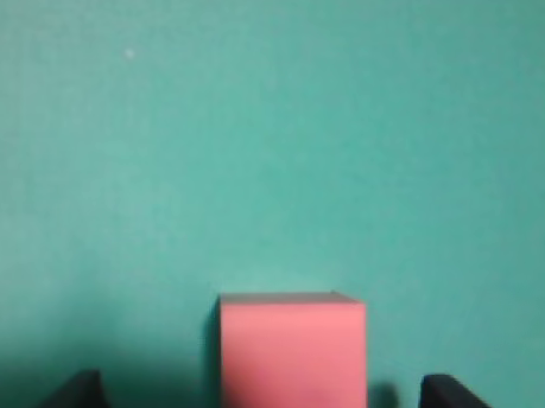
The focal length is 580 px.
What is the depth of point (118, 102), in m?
0.15
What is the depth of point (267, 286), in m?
0.15
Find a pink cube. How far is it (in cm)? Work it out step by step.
Position in the image: (293, 346)
Edges: (223, 372), (366, 369)
Size in the image = √((366 - 223)² + (372 - 369)²) = 143 px
Real size ≈ 3.0 cm
Distance = focal length × real size / size in the image = 580 × 3.0 / 143 = 12.2 cm
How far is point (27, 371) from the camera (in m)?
0.14
